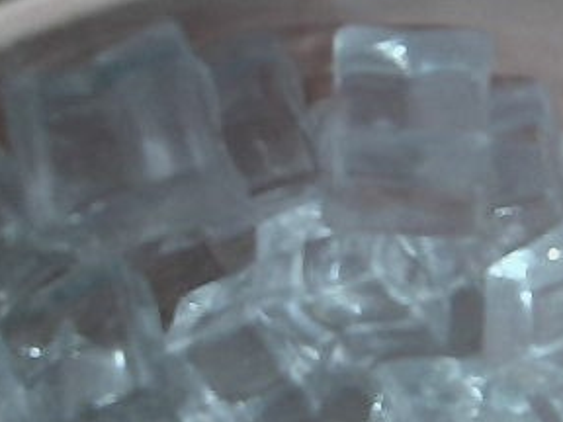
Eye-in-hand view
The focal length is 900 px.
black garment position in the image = black garment not found
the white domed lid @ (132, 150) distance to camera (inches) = white domed lid not visible
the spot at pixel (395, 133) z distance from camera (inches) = 5
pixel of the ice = (354, 335)
